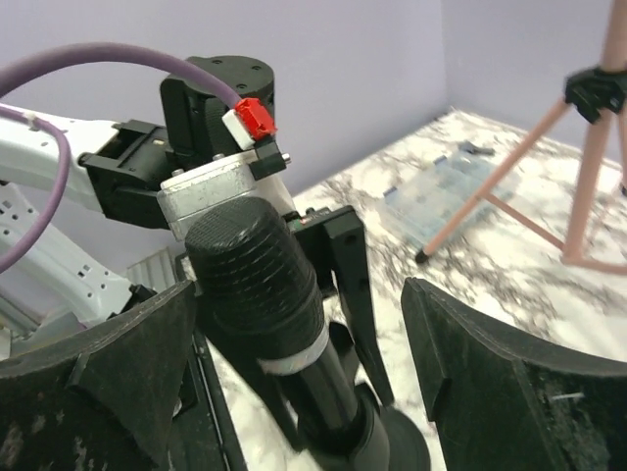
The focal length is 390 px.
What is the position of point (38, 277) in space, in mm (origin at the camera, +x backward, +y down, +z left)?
(-433, 44, 317)

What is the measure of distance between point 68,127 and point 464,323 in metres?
0.333

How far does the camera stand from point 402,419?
42.2 centimetres

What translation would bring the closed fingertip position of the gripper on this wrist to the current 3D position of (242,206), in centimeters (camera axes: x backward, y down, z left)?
(-0.2, -3.2, 2.3)

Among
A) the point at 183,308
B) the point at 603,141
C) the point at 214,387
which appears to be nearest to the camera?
the point at 183,308

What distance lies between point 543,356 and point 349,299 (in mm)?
156

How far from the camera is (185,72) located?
196 millimetres

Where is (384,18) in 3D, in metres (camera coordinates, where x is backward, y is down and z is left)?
(-0.764, -0.441, -0.136)

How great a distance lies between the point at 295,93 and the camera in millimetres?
761

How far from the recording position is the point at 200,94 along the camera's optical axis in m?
0.221

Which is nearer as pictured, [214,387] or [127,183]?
[127,183]

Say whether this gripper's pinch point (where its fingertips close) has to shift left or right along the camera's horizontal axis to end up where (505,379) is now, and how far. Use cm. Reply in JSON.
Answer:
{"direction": "right", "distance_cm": 4.1}

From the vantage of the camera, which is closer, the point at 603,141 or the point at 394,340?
the point at 603,141

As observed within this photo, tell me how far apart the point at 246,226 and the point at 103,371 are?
6.7 centimetres

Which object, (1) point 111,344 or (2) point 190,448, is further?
(2) point 190,448

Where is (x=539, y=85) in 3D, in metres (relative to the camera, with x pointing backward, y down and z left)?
(-0.697, -0.280, -0.409)

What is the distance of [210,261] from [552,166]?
0.709 m

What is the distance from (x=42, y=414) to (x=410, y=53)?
3.000ft

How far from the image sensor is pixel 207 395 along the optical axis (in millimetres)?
534

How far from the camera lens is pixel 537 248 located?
1.805ft

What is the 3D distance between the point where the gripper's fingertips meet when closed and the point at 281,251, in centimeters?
1.9

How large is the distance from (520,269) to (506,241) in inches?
2.20

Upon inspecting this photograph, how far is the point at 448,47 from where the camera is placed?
85.0cm

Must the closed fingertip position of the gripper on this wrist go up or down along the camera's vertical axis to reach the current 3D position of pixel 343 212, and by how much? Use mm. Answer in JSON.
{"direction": "up", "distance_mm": 34}

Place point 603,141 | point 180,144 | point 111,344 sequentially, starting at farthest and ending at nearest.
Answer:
point 603,141 → point 180,144 → point 111,344

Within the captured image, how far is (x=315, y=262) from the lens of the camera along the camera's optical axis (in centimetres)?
23.2

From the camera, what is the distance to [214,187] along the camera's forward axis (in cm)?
16.3
